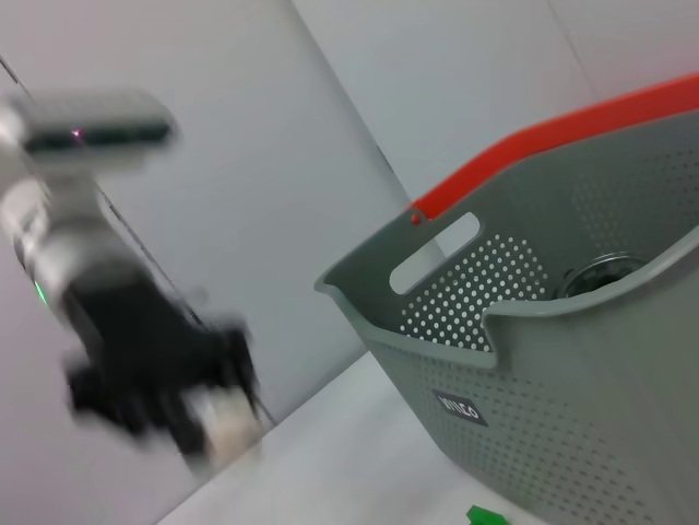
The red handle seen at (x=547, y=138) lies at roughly 58.5 centimetres from the camera.
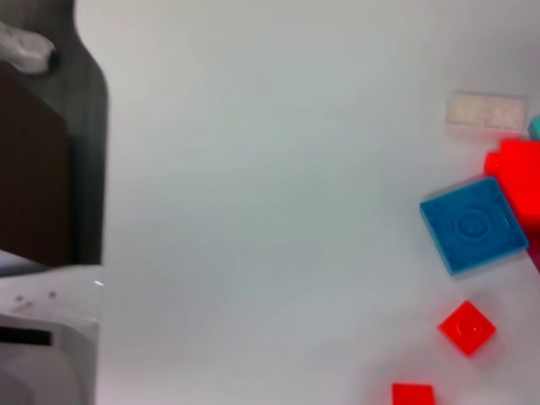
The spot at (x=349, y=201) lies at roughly 22.7 centimetres from the camera.
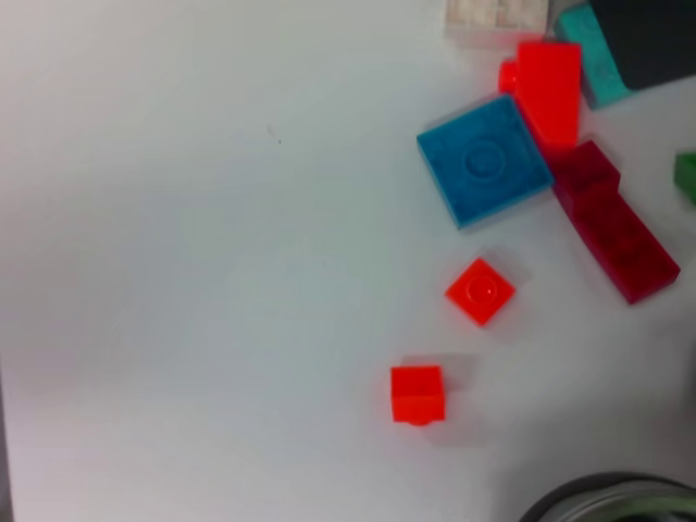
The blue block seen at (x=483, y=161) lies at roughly 20.7 centimetres from the camera.
